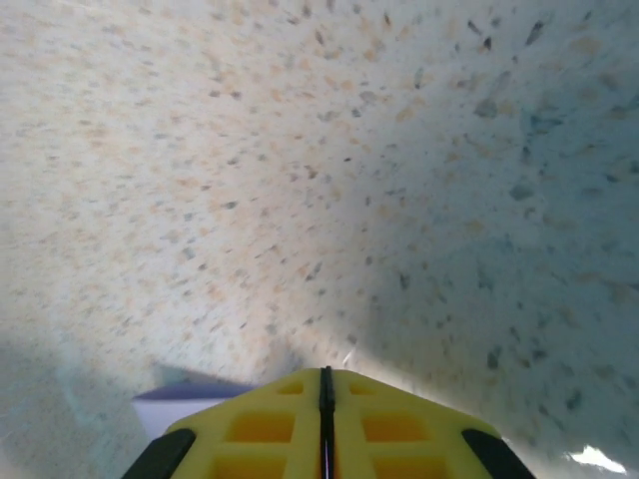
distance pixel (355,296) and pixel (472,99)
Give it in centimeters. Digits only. 5.3
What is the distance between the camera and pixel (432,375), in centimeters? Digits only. 9.3
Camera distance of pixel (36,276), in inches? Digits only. 8.1
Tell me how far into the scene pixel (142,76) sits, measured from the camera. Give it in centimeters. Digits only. 12.7
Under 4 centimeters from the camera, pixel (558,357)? no
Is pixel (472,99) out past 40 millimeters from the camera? yes
